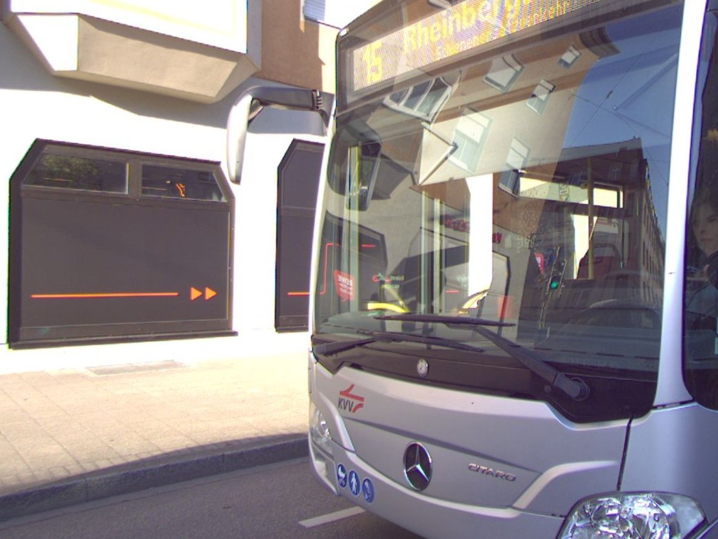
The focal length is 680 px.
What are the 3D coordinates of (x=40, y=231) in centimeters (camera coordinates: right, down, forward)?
(-391, -46, 872)

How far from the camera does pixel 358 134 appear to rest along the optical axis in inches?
163

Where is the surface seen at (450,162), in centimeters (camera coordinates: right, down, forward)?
(47, -52, 340)

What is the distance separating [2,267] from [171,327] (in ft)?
7.27

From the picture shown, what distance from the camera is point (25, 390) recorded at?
24.1ft

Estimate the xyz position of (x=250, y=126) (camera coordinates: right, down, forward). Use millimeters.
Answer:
(-601, -772, 3868)

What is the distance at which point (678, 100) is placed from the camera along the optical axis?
7.50ft

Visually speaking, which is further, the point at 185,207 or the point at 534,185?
the point at 185,207

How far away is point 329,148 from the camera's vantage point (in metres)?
4.04

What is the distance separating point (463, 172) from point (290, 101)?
1232 millimetres

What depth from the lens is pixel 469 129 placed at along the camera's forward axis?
332 centimetres

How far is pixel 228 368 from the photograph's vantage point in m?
8.79

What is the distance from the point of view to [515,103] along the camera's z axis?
3093 millimetres

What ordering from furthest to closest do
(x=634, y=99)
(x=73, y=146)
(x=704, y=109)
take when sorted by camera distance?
(x=73, y=146) > (x=634, y=99) > (x=704, y=109)

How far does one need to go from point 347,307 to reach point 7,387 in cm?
521

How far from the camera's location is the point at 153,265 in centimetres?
956

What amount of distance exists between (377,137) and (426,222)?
87 centimetres

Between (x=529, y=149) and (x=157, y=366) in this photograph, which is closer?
(x=529, y=149)

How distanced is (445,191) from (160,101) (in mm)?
6030

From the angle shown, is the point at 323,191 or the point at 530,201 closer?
the point at 530,201

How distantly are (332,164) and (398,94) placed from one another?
64cm

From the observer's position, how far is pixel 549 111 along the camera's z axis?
2.92 meters

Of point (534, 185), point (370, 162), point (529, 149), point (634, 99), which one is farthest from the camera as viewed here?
point (370, 162)
